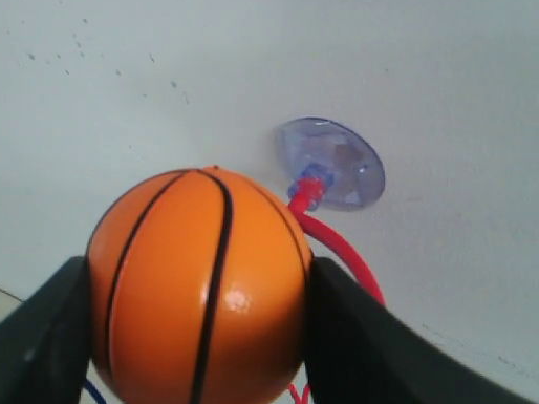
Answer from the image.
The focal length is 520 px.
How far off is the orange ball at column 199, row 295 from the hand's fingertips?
0.025 m in a straight line.

